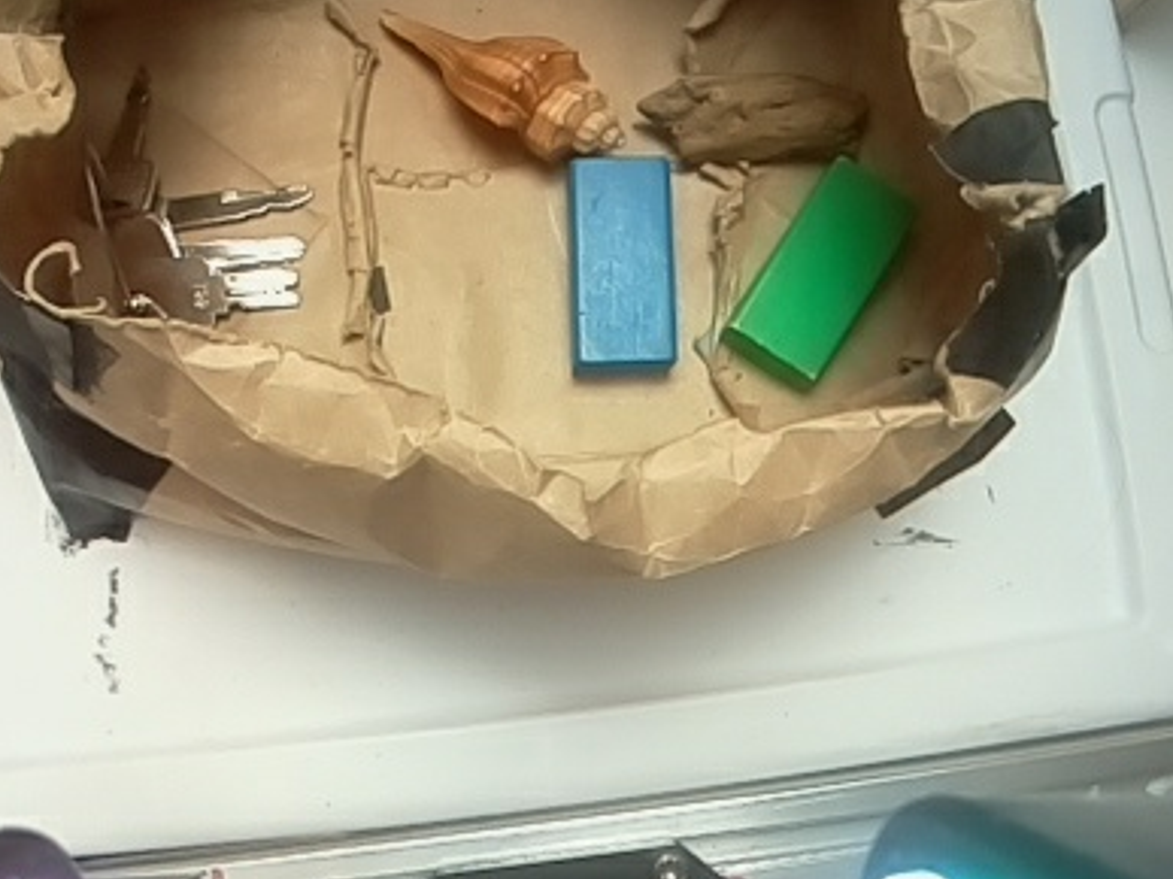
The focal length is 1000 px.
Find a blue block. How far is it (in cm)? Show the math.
Location: (619, 262)
Endpoints: (624, 159), (624, 374)
Apparent span = 374 − 159 = 215 px
Physical span ≈ 6.4 cm
Depth = focal length × physical span ÷ apparent span = 1000 × 6.4 ÷ 215 = 29.8 cm
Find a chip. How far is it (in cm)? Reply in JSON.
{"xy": [756, 110], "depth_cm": 29.1}
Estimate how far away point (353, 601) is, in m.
0.29
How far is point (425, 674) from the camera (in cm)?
28.9
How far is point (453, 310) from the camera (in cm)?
29.8
